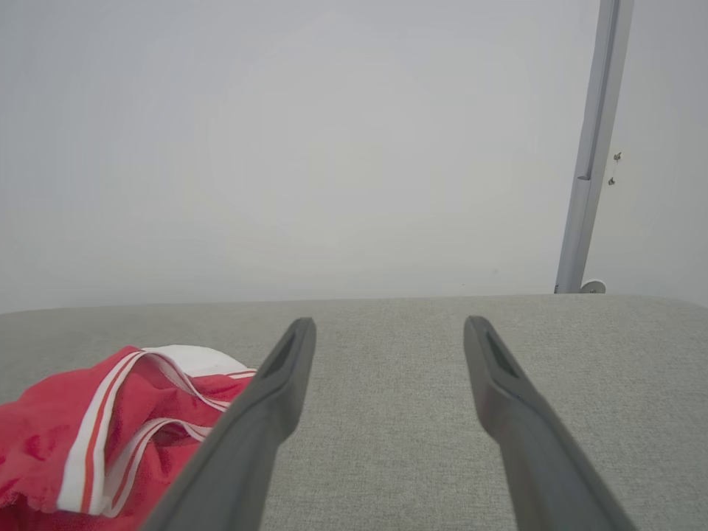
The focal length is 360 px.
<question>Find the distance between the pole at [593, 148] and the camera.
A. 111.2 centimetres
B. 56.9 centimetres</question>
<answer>B. 56.9 centimetres</answer>
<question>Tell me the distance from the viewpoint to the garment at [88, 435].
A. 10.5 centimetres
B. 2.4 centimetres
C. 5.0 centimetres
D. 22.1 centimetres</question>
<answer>D. 22.1 centimetres</answer>
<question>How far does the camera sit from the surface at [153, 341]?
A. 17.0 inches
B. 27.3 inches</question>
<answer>A. 17.0 inches</answer>
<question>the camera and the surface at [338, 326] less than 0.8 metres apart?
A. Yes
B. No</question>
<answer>A. Yes</answer>
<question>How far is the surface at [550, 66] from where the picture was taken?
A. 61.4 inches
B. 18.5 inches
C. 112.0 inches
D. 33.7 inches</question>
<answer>B. 18.5 inches</answer>
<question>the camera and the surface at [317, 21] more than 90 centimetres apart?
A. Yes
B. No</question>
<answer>B. No</answer>
